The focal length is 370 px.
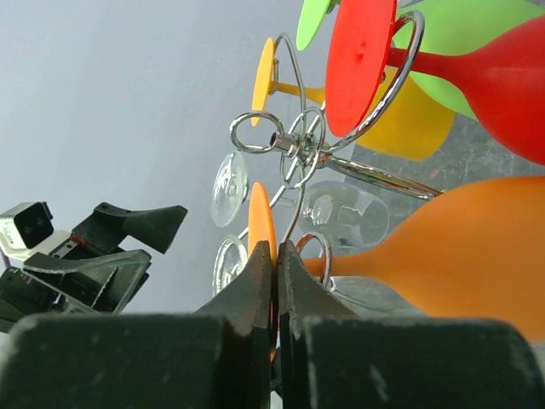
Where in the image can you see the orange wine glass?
(534,256)

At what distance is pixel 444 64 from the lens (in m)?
0.169

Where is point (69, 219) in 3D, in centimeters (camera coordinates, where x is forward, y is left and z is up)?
(73.4, 40.2, -3.0)

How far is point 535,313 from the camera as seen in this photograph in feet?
0.461

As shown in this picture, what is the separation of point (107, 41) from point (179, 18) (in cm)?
14.7

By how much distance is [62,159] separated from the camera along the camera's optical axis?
716 mm

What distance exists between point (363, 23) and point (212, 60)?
67.4cm

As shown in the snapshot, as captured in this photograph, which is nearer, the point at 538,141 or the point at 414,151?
the point at 538,141

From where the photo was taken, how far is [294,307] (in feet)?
0.266

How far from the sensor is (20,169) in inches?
27.35

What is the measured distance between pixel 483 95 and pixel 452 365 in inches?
6.51

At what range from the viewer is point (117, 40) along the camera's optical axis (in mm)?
716

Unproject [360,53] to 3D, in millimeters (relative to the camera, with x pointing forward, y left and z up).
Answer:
(166, -40, 69)

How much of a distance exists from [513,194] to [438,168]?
44.2cm

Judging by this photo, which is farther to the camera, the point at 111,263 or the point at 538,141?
the point at 111,263

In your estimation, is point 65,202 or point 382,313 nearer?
point 382,313

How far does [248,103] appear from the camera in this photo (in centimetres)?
81.7

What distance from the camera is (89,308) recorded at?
36.5 centimetres
